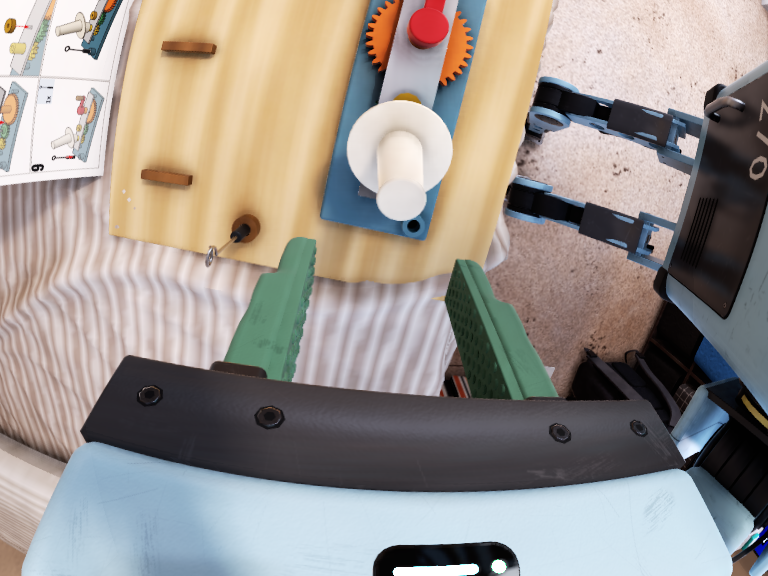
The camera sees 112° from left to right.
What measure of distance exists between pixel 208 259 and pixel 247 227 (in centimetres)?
9.8

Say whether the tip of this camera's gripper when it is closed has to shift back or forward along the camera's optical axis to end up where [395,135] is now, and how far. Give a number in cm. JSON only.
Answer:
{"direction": "forward", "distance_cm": 12.8}

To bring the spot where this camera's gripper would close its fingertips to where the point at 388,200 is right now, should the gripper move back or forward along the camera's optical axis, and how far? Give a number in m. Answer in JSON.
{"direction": "forward", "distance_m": 0.084}

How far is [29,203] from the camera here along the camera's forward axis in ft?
1.195

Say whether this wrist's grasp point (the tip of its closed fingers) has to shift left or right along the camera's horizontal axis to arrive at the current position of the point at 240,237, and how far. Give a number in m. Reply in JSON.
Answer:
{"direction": "left", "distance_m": 0.136}

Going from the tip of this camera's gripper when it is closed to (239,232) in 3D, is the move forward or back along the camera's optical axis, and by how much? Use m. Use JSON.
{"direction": "forward", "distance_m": 0.203}

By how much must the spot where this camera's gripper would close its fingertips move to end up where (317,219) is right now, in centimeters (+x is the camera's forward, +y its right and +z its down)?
(24.6, -6.8, -6.4)

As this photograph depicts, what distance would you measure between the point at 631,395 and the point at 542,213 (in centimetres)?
88.1

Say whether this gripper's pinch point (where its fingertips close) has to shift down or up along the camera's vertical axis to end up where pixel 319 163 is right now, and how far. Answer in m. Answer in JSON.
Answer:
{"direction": "up", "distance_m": 0.118}

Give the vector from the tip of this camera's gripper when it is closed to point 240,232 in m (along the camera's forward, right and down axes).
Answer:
(0.204, -0.137, -0.046)

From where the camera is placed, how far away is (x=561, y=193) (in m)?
1.247

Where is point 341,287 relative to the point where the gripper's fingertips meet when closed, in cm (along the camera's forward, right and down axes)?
(27.2, -4.6, 0.6)

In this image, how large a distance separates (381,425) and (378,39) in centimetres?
35.6

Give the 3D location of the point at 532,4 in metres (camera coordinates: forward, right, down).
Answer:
(0.322, 0.158, -0.301)

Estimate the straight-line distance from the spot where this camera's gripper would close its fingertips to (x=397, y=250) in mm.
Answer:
266

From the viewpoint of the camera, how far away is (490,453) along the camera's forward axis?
0.190 ft

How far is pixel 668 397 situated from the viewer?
1.170m

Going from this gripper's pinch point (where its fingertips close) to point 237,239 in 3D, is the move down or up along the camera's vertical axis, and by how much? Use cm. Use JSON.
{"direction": "up", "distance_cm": 3.9}

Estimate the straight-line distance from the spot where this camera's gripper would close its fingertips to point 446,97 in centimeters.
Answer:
27.2

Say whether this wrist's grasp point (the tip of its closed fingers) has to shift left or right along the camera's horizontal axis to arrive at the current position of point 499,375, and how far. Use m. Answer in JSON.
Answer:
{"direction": "right", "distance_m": 0.030}
